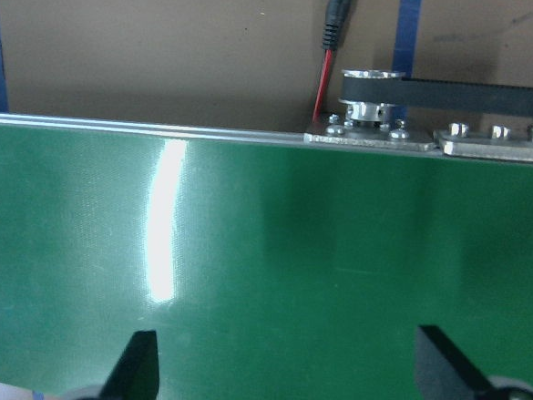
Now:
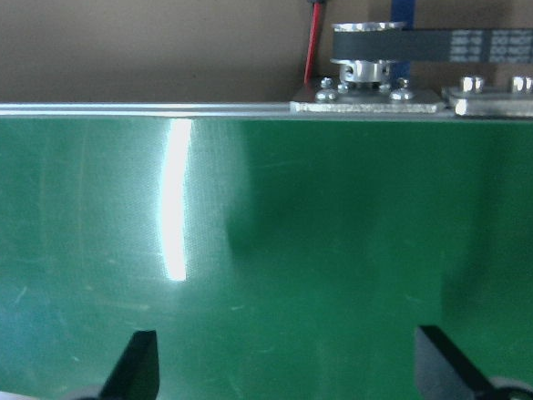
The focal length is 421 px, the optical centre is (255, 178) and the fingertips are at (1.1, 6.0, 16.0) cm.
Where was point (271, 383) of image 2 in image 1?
[262, 383]
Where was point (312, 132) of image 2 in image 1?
[320, 160]
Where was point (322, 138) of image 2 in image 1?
[330, 165]
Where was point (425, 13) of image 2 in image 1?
[421, 65]
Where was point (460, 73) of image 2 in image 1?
[449, 119]
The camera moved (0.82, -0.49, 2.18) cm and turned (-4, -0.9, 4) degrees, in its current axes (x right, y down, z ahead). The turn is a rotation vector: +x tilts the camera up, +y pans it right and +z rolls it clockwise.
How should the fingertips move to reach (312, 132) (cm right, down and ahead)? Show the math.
In image 1: (320, 160)
Lens distortion: small
Without the rotation = (320, 160) rotated by (4, 0.9, -4) degrees = (325, 126)
Parallax in x = 325 − 312 = 13 px
Pixels from centre = 325 − 255 = 70 px
Depth = (focal length × move right − pixels from centre × move ahead) / parallax = (421 × 0.82 − 70 × 2.18) / 13 = (345.22 − 152.6) / 13 = 192.62 / 13 = 14.8 cm
Right of the camera = (x − centre x) × depth / focal length = (312 − 255) × 14.8 / 421 = 2.0 cm
Down from the camera = (y − centre y) × depth / focal length = (132 − 178) × 14.8 / 421 = -1.6 cm
From the fingertips = (right, down, depth) − fingertips = (2.0, -1.6, 14.8) − (1.1, 6.0, 16.0) = (0.9, -7.6, -1.2) cm
Between the fingers? no
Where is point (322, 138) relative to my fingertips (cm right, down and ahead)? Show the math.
In image 1: (330, 165)
Lens distortion: small
Without the rotation = (330, 165) rotated by (4, 0.9, -4) degrees = (335, 130)
Parallax in x = 335 − 322 = 13 px
Pixels from centre = 335 − 255 = 80 px
Depth = (focal length × move right − pixels from centre × move ahead) / parallax = (421 × 0.82 − 80 × 2.18) / 13 = (345.22 − 174.4) / 13 = 170.82 / 13 = 13.1 cm
Right of the camera = (x − centre x) × depth / focal length = (322 − 255) × 13.1 / 421 = 2.1 cm
Down from the camera = (y − centre y) × depth / focal length = (138 − 178) × 13.1 / 421 = -1.2 cm
From the fingertips = (right, down, depth) − fingertips = (2.1, -1.2, 13.1) − (1.1, 6.0, 16.0) = (1.0, -7.2, -2.9) cm
Between the fingers? no
